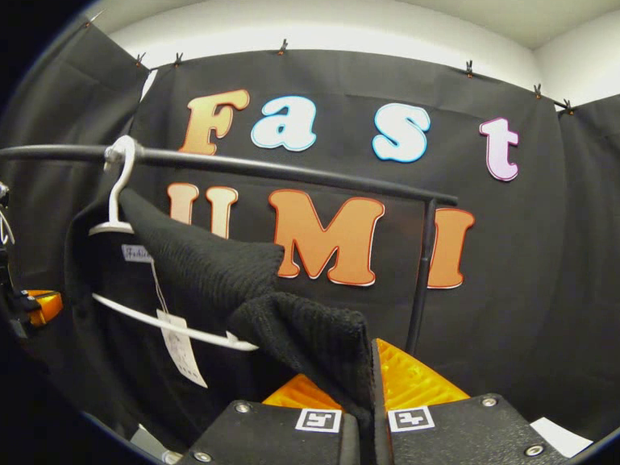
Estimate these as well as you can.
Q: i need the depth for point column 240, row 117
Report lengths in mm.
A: ~914 mm
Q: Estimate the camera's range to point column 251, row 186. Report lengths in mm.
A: ~895 mm
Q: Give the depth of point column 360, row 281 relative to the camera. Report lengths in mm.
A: ~847 mm
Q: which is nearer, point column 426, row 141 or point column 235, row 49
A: point column 426, row 141
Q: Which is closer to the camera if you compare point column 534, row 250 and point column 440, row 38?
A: point column 534, row 250
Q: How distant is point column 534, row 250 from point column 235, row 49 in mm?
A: ~1743 mm
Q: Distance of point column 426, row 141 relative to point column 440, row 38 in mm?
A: ~868 mm
